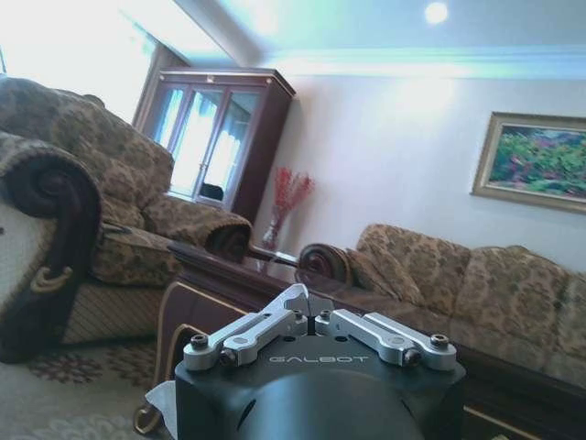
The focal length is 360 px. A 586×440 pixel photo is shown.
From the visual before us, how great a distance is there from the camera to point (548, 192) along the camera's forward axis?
7.955 ft

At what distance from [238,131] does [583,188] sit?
2694 mm

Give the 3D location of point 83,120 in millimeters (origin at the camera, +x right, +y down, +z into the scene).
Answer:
(-975, -486, 1698)

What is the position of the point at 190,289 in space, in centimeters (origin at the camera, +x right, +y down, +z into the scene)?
(-26.1, 17.9, 96.0)

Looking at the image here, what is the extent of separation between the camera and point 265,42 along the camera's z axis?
3.679m

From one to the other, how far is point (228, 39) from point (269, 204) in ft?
5.733

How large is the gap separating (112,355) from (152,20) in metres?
3.376

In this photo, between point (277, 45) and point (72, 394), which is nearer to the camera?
point (72, 394)

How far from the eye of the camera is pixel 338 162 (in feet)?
10.558

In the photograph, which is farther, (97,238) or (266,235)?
(266,235)

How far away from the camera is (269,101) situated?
3268 millimetres

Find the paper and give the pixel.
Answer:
(160, 398)

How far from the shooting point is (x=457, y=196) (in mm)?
2700

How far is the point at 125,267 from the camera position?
1296mm

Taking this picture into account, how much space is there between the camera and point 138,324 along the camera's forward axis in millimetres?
1478

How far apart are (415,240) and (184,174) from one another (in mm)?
2282

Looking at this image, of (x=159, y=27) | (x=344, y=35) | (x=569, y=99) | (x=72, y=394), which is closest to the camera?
(x=72, y=394)

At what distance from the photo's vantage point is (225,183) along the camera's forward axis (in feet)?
10.920
